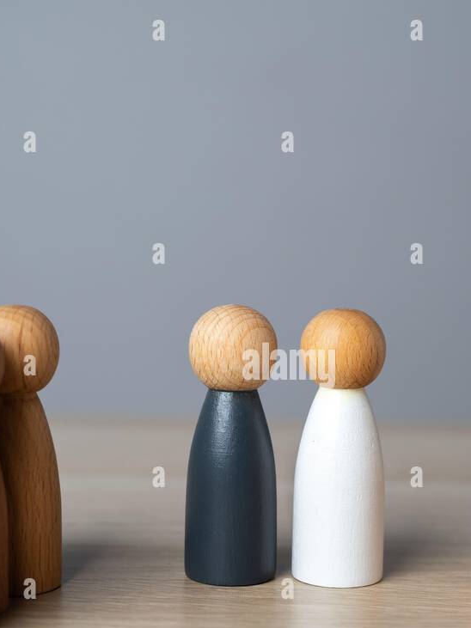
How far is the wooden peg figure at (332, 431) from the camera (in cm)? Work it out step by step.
Edges: (339, 308), (337, 588)
True size ≈ 6.5 cm
Size in the image = √((339 − 337)² + (588 − 308)²) = 280 px
Focal length ≈ 1310 px
Distance from the camera = focal length × true size / size in the image = 1310 × 6.5 / 280 = 30.4 cm
